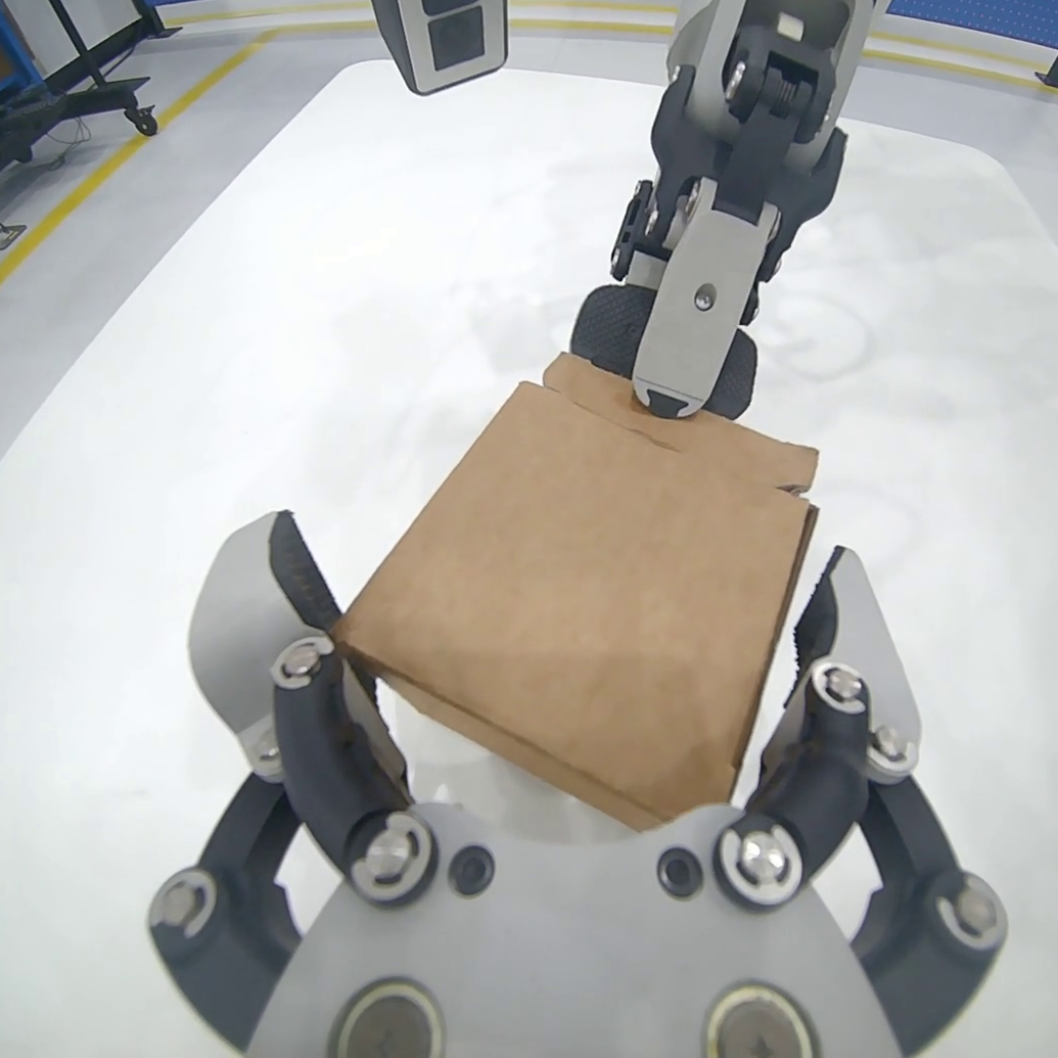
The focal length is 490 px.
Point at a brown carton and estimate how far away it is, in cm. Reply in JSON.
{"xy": [591, 553], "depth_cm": 10.7}
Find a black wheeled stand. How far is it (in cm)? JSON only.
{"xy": [99, 89], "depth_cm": 154.6}
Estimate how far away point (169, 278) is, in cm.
26.6
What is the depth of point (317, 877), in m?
0.139
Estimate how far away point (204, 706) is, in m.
0.160
